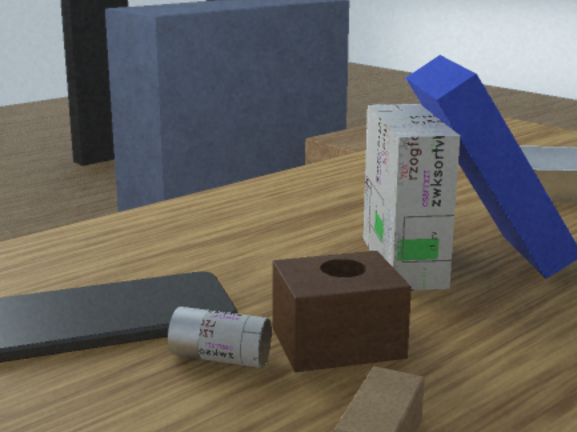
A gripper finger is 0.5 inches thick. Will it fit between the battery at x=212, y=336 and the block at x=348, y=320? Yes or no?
no
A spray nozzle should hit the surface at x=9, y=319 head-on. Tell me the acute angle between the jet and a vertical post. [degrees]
0
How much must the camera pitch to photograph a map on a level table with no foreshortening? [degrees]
70
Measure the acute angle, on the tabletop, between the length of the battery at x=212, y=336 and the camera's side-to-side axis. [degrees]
15
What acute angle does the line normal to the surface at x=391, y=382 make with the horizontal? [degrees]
90
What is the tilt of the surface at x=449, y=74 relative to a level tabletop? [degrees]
34
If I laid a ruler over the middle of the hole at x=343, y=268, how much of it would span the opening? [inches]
1.0
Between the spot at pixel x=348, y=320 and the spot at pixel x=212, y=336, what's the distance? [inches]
2.8
